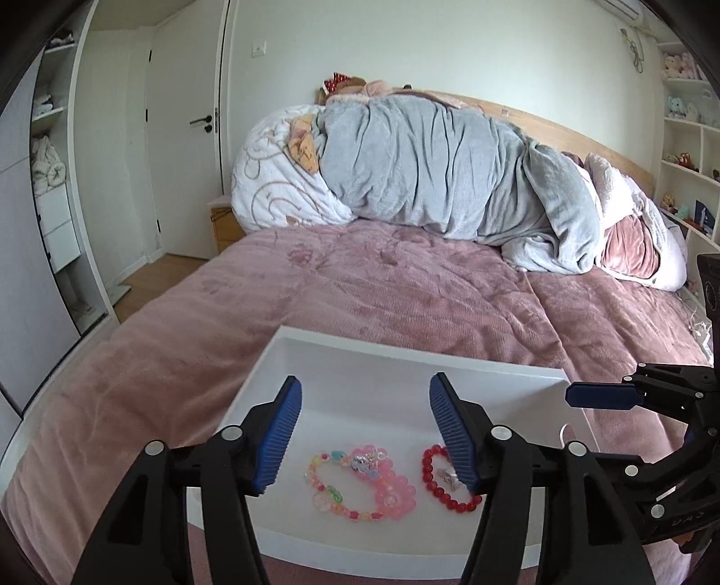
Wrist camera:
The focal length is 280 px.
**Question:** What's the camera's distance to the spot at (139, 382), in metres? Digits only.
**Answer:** 0.228

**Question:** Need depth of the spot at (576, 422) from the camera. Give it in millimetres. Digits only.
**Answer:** 182

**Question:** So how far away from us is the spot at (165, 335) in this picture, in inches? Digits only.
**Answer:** 11.6

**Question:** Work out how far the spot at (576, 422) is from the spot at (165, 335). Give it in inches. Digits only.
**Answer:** 18.6

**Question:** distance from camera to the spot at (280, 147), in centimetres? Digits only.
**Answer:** 59.9

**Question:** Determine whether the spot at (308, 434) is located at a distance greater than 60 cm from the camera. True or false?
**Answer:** false

